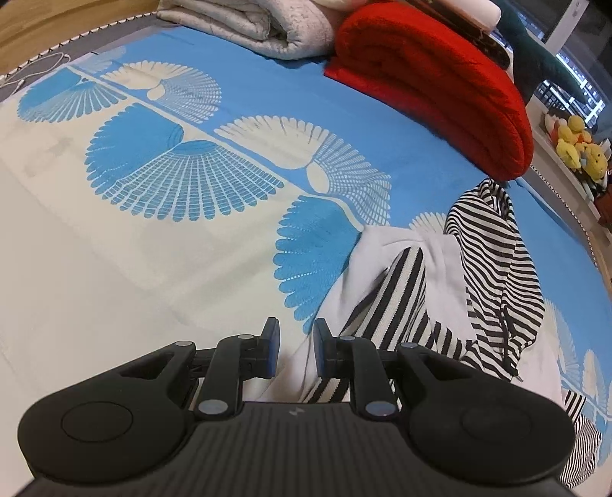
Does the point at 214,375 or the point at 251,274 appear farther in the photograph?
the point at 251,274

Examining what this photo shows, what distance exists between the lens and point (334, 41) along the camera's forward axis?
1.773 ft

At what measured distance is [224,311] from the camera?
23.9 centimetres

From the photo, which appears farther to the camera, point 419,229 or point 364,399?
point 419,229

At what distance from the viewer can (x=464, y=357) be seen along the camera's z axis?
28.7cm

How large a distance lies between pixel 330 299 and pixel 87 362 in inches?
9.27

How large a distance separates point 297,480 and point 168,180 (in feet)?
1.045

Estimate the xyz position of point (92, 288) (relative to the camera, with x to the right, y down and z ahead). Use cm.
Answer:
(-18.9, 2.9, 20.6)

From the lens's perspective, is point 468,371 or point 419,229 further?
point 419,229

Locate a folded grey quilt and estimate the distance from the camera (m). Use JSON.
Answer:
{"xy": [252, 27], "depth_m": 0.508}

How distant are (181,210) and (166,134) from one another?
0.455 ft

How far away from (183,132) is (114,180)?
0.398 feet

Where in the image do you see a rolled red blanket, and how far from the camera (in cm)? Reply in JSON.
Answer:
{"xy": [439, 84], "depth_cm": 48.6}

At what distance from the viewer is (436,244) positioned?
35.7cm

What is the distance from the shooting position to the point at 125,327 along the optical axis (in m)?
0.201

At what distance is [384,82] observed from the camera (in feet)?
1.814

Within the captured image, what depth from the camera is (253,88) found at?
0.452m

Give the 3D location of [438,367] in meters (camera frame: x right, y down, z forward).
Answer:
(0.044, 0.036, 0.078)

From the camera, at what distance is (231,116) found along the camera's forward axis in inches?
15.18
